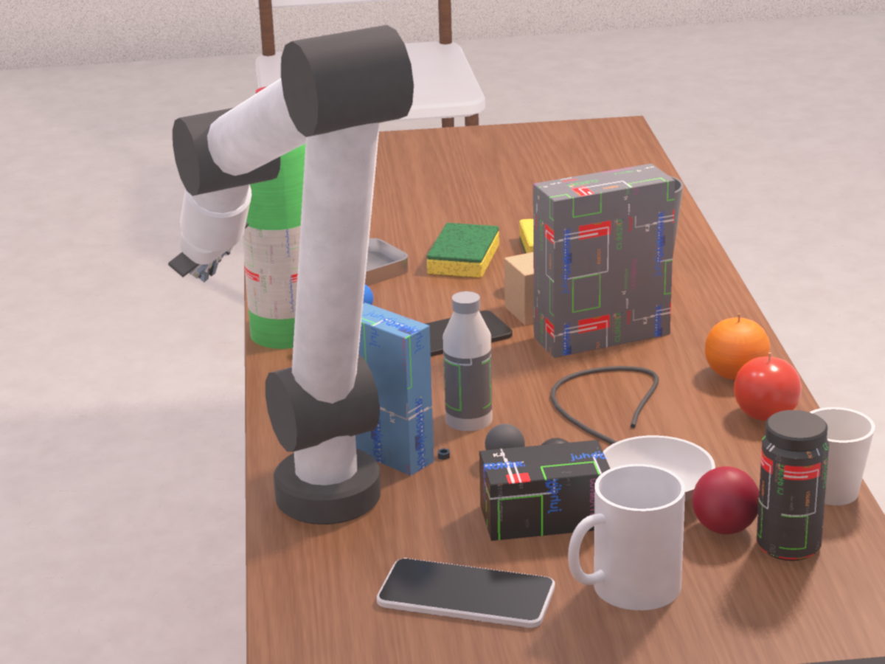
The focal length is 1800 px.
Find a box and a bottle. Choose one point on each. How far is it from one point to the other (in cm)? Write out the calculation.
Box: pixel (602, 259), depth ≈ 209.9 cm
Bottle: pixel (467, 366), depth ≈ 194.5 cm
Gap in the image plane ≈ 20.0 cm
Depth gap = 209.9 - 194.5 = 15.4 cm
Straight-line distance = sqrt(gap in the image plane^2 + depth gap^2) = sqrt(20.0^2 + 15.4^2) = 25.2 cm
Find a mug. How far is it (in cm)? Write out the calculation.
Pixel: (634, 537)
Edges: (623, 607), (629, 464)
Size in pixels = sqrt((629 - 623)^2 + (607 - 464)^2) = 143 px
True size ≈ 13.3 cm
Depth = focal length * true size / size in pixels = 1800 * 13.3 / 143 = 167.4 cm
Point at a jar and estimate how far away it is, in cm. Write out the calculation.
Pixel: (792, 485)
Edges: (787, 560), (798, 410)
Size in pixels = sqrt((798 - 787)^2 + (560 - 410)^2) = 150 px
True size ≈ 14.5 cm
Depth = focal length * true size / size in pixels = 1800 * 14.5 / 150 = 174.0 cm
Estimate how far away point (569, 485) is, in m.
1.764
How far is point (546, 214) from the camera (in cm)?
207.2
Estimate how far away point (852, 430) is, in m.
1.837
